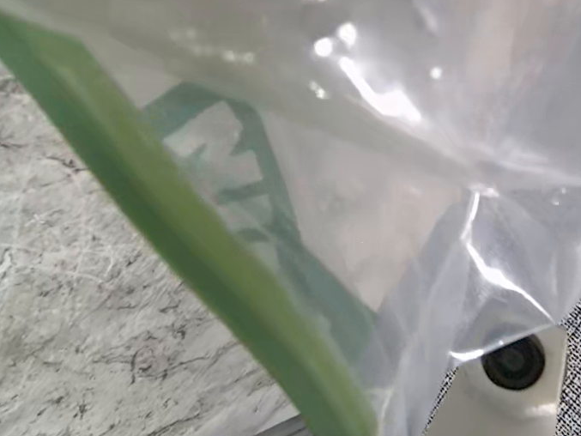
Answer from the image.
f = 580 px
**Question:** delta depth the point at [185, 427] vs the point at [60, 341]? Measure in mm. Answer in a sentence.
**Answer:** From the viewpoint, the point at [185, 427] is farther than the point at [60, 341] by approximately 147 millimeters.

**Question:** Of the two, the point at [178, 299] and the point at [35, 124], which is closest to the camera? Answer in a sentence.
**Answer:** Between the point at [178, 299] and the point at [35, 124], the one that comes first in depth is the point at [35, 124].

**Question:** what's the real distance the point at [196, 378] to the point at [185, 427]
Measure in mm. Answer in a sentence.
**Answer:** The vector from the point at [196, 378] to the point at [185, 427] has a length of 52 millimeters.

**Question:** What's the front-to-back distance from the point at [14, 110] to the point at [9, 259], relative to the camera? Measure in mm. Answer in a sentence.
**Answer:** Relative to the camera, the point at [9, 259] is deeper than the point at [14, 110] by 34 millimeters.

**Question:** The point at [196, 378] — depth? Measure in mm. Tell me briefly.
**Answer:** The point at [196, 378] is at a depth of 348 millimeters.

